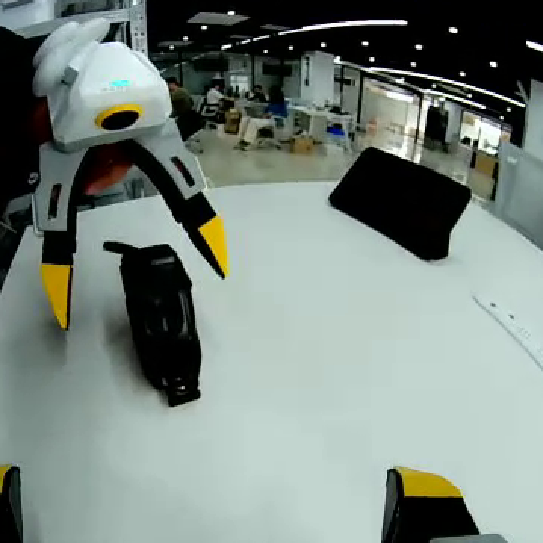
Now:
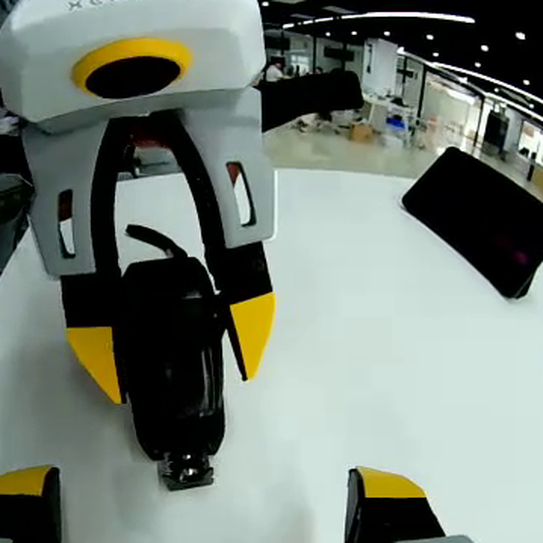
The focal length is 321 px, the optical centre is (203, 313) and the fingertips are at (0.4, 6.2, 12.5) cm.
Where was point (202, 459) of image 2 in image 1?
[190, 378]
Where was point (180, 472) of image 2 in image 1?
[176, 389]
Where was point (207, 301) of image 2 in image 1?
[177, 262]
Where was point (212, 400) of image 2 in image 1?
[193, 326]
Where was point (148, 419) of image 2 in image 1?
[151, 349]
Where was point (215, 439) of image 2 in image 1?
[196, 362]
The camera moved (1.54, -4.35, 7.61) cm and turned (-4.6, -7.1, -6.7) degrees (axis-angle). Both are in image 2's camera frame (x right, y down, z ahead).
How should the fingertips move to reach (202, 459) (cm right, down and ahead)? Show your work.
Same point in image 1: (190, 378)
Lens distortion: too large to triangulate
Estimated depth ≈ 15.0 cm
Right of the camera ≈ -0.1 cm
Down from the camera ≈ 7.4 cm
Offset = (right, down, depth) - fingertips = (-0.1, 7.4, 15.0) - (0.4, 6.2, 12.5) = (-0.5, 1.2, 2.5) cm
Is that point where the fingertips would close? no
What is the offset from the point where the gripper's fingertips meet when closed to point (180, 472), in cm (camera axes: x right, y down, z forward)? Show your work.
Same point in image 1: (176, 389)
Lens distortion: too large to triangulate
Estimated depth ≈ 14.8 cm
Right of the camera ≈ -1.2 cm
Down from the camera ≈ 8.1 cm
Offset = (right, down, depth) - fingertips = (-1.2, 8.1, 14.8) - (0.4, 6.2, 12.5) = (-1.6, 1.9, 2.3) cm
Is that point where the fingertips would close? no
